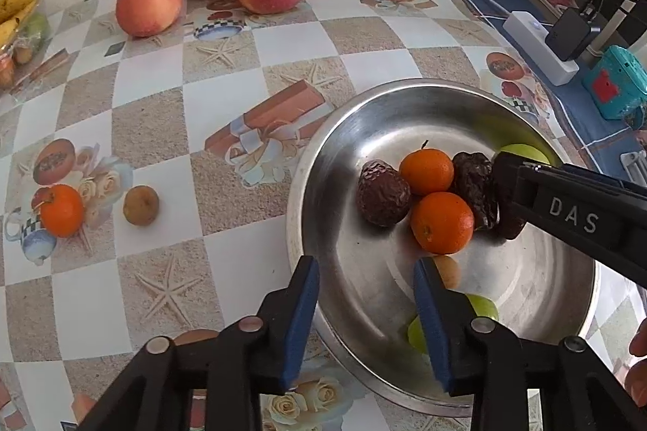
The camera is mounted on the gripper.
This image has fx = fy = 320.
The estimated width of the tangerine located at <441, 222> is 39 millimetres.
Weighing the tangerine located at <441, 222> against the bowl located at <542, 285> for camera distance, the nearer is the tangerine.
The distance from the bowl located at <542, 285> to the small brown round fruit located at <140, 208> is 287 millimetres.
